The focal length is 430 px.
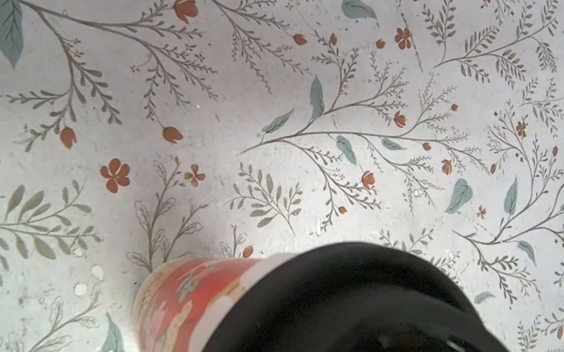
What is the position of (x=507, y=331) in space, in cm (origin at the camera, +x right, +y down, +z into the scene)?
(16.9, 10.9, 33.0)

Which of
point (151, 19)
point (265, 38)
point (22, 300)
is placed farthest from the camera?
point (265, 38)

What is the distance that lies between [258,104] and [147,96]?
64 mm

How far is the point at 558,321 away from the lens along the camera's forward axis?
1.161 feet

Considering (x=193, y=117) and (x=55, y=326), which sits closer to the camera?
(x=55, y=326)

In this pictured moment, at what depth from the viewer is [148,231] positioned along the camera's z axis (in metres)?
0.228

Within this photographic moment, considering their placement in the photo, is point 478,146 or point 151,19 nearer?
point 151,19

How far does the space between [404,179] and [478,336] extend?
0.220 m

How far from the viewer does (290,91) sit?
0.871ft

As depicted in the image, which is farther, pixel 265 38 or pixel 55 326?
pixel 265 38

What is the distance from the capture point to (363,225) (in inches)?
11.12

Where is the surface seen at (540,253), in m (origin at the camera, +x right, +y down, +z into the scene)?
(0.203, 0.057, 0.349)

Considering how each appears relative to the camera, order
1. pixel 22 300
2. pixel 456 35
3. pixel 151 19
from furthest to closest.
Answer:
pixel 456 35
pixel 151 19
pixel 22 300

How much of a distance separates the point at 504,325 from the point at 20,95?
348mm

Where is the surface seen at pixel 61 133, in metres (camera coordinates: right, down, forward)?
(-0.111, -0.020, 0.214)

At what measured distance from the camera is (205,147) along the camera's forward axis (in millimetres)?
243

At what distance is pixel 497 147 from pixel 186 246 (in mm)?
244

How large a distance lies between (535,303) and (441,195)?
0.121 metres

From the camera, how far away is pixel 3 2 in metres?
0.205

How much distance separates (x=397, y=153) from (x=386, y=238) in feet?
0.179

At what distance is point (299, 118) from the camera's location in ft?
0.877

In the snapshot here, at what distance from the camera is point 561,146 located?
1.195ft

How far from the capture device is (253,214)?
0.252 metres
